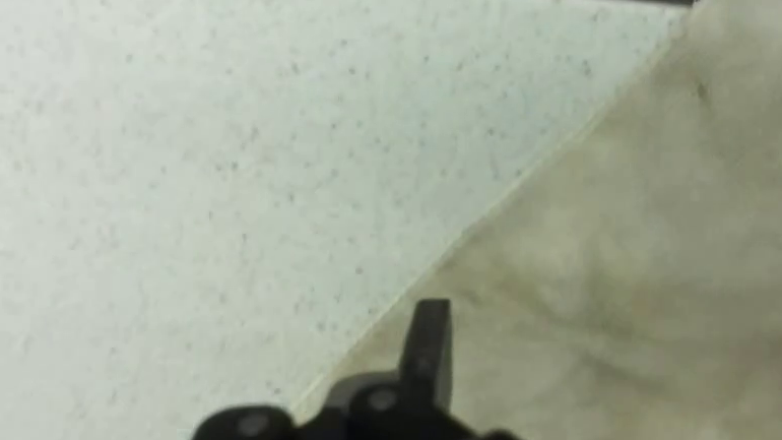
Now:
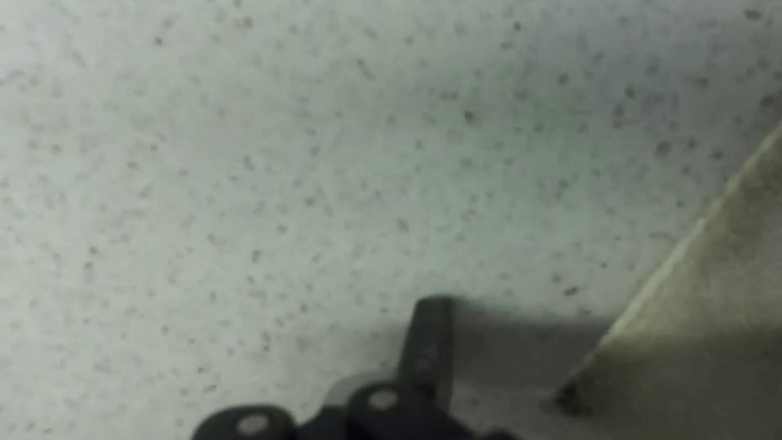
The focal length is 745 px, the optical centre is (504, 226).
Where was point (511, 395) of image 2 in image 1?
hidden
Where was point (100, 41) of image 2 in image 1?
[41, 236]
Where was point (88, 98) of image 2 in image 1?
[33, 260]
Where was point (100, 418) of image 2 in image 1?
[18, 419]
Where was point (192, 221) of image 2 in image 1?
[78, 323]
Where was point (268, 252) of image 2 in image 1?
[116, 344]
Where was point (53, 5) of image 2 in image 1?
[21, 218]
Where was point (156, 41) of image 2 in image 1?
[68, 239]
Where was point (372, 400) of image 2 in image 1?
on the gripper
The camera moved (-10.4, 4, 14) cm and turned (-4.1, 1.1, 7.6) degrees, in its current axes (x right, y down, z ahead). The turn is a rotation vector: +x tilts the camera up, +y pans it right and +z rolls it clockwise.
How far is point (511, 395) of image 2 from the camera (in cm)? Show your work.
Match in image 1: hidden, so can't triangulate
Depth ≈ 17.3 cm
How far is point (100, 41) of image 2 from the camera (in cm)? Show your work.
Match in image 1: (41, 236)
Lens distortion: small
With the camera's turn undone = (41, 236) rotated by (4.1, -1.1, -7.6) degrees = (24, 245)
Shift in y = 245 - 41 = 204 px
Pixels from centre = 245 - 226 = 19 px
Depth = (focal length × move down - pixels from centre × move ahead) / shift = (745 × 4 - 19 × 14) / 204 = (2980 - 266) / 204 = 2714 / 204 = 13.3 cm
